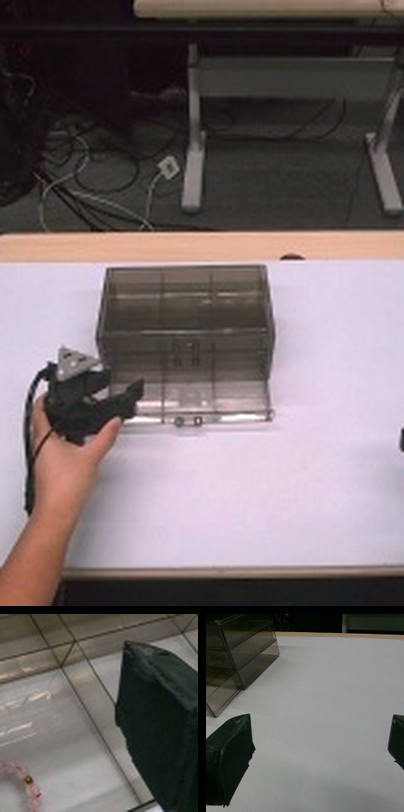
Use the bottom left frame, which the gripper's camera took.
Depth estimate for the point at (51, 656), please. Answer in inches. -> Around 7.0 inches
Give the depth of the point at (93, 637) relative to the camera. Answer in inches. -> Around 7.5 inches
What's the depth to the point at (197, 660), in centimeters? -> Around 21.1 centimeters
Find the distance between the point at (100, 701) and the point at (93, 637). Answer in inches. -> Around 1.3 inches
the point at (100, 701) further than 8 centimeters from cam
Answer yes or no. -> Yes
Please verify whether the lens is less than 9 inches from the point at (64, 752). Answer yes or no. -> Yes
